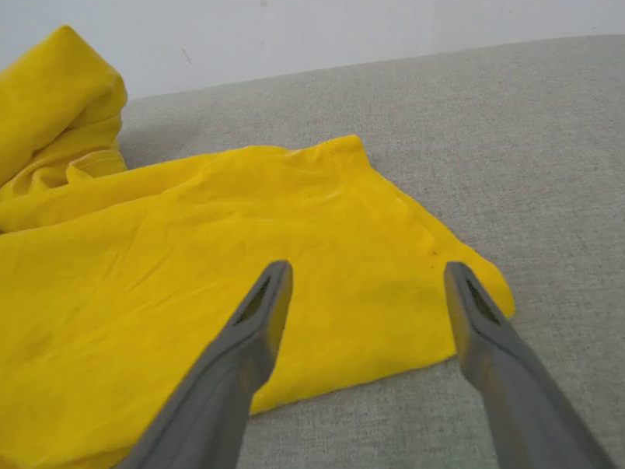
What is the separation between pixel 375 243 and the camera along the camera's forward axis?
6.40 inches

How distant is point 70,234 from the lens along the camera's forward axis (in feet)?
0.592

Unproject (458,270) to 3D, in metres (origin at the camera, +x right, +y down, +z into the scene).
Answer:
(0.037, 0.009, 0.094)

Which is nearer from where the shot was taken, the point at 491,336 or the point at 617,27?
the point at 491,336

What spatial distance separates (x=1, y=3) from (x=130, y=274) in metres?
0.554

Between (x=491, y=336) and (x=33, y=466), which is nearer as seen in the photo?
(x=491, y=336)

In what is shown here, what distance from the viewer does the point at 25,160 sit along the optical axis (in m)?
0.211

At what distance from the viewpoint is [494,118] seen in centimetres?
23.2

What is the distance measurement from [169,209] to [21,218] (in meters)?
0.073

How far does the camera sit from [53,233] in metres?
0.182

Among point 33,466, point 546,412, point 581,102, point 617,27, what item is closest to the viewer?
point 546,412

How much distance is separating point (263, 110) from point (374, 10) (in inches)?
10.30

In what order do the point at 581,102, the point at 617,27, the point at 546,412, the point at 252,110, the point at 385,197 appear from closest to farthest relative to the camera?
the point at 546,412
the point at 385,197
the point at 581,102
the point at 252,110
the point at 617,27

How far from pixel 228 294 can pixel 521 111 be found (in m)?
0.211

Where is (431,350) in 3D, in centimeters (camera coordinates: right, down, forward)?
(4.2, 4.1, 13.3)

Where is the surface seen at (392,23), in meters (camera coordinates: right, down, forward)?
(0.100, -0.266, 0.467)

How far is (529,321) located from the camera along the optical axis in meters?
0.134

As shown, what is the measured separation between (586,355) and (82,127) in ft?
0.887

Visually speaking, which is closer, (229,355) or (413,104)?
(229,355)

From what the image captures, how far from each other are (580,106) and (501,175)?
0.100 meters

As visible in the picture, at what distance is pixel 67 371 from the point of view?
152 millimetres

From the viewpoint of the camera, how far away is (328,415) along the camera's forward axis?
13.1 cm

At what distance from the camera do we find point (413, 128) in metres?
0.240
